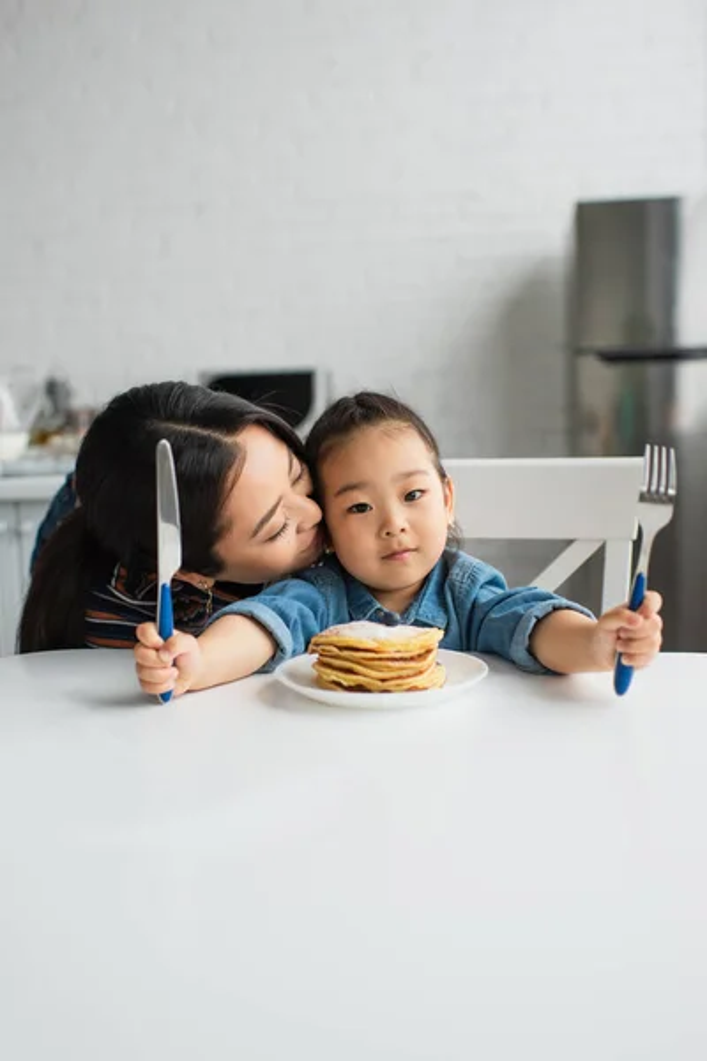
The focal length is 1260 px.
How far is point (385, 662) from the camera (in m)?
0.976
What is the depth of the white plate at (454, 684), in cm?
99.0
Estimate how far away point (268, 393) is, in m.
3.510
